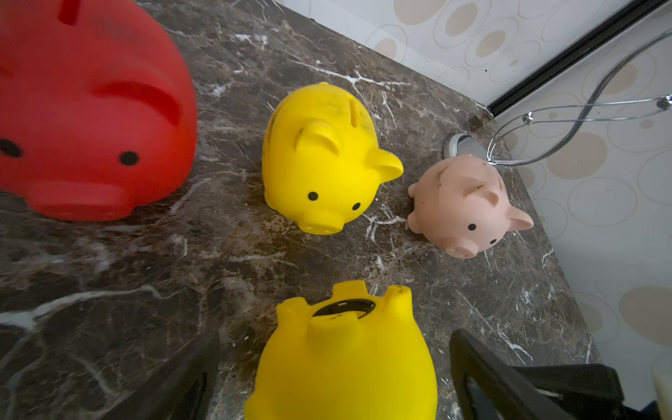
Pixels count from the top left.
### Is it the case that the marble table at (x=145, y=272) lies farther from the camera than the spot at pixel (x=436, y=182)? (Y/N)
N

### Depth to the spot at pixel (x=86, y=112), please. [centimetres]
Roughly 9.8 cm from the viewpoint.

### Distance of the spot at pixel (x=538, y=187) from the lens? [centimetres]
Somewhere near 62.3 cm.

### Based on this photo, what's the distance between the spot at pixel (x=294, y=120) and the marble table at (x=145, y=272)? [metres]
About 0.143 m apart.

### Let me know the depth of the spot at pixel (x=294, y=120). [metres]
Somewhere near 0.161 m.

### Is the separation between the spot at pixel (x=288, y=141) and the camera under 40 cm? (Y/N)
Y

